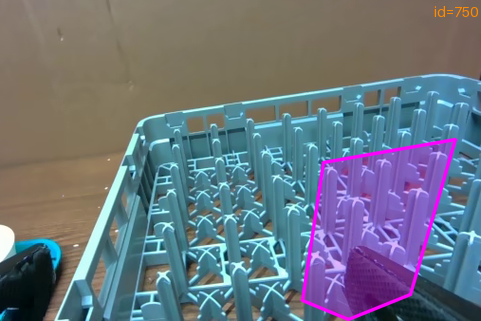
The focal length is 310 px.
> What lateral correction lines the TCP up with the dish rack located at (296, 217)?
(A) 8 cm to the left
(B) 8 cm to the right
(B) 8 cm to the right
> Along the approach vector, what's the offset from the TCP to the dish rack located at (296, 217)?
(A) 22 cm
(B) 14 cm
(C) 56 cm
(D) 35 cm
(B) 14 cm
